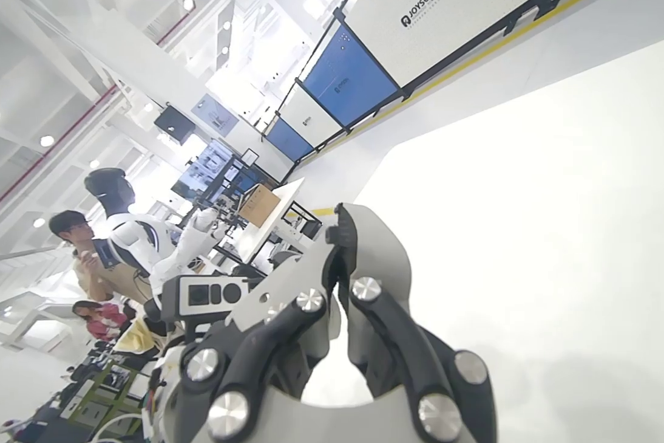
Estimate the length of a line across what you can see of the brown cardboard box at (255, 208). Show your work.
True size ≈ 23.2 cm
Edges: (248, 220), (268, 189)
Size in the image = √((268 − 248)² + (220 − 189)²) = 37 px
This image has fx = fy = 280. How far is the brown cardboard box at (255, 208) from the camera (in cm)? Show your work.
Distance from the camera = focal length × true size ÷ size in the image = 280 × 23.2 ÷ 37 = 175.6 cm
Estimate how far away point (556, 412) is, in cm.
17.9
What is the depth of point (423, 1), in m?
2.123
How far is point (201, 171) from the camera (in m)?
4.570
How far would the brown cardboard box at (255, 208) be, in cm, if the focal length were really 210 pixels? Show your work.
Distance from the camera = focal length × true size ÷ size in the image = 210 × 23.2 ÷ 37 = 131.7 cm
